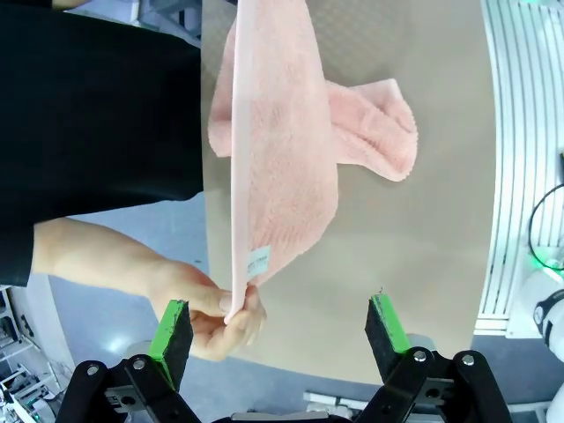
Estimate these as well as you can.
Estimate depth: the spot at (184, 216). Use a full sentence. Along the camera's viewing axis, the spot at (184, 216) is 1.837 metres out.
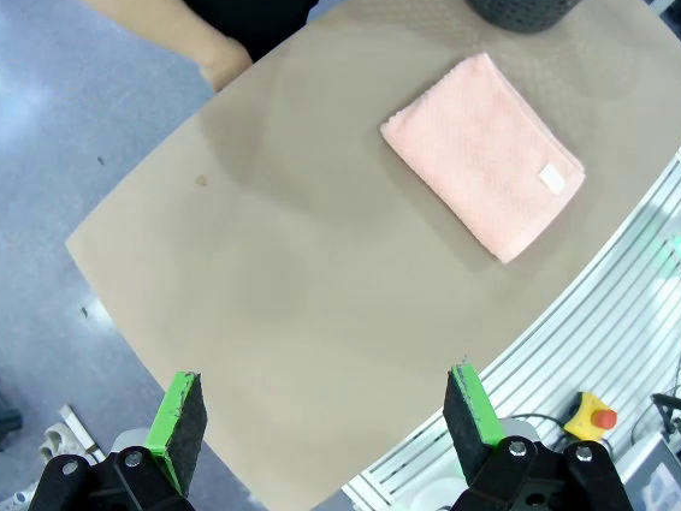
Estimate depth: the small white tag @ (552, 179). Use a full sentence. Along the camera's viewing axis, the small white tag @ (552, 179) is 0.576 metres out.
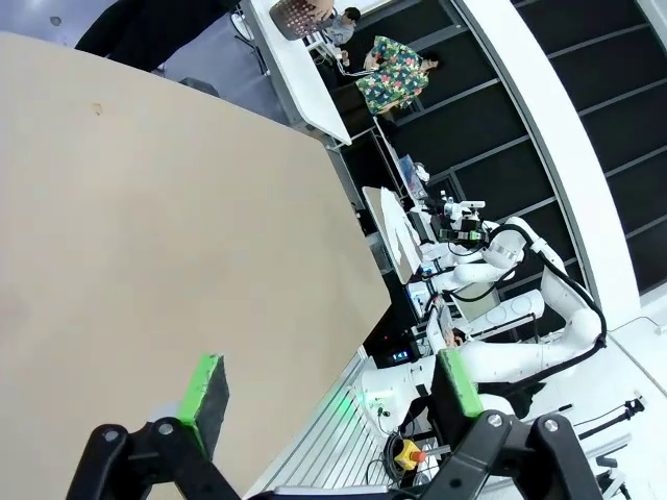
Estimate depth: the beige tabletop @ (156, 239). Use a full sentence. Along the camera's viewing axis, the beige tabletop @ (156, 239) is 0.415 metres out.
